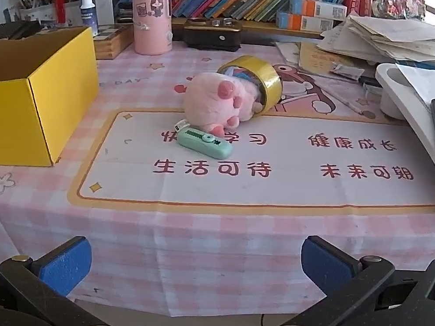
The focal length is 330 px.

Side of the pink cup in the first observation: left.
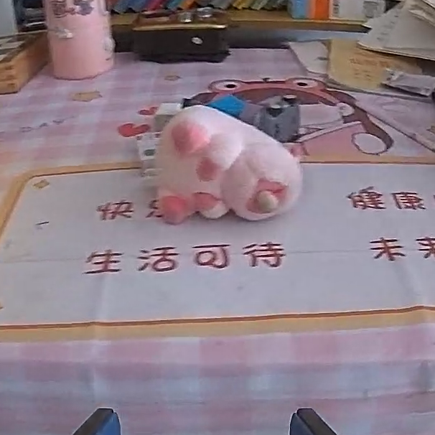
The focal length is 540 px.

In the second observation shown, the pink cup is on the left.
